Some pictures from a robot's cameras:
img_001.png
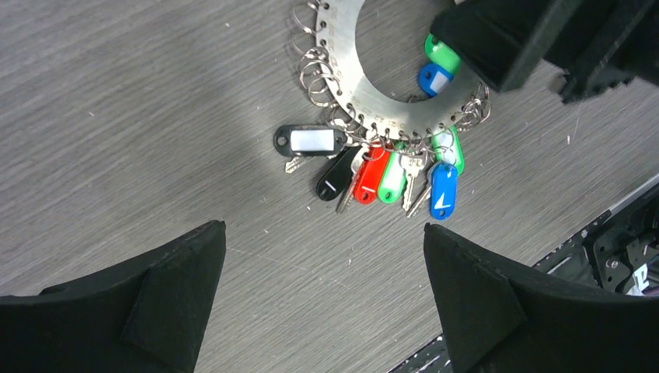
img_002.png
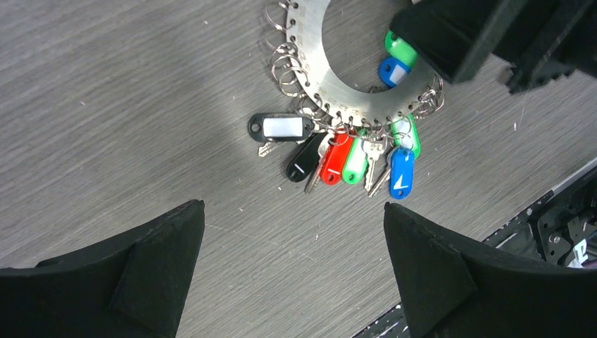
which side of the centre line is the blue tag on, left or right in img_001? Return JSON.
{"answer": "right"}
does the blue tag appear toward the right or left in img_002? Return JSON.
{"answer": "right"}
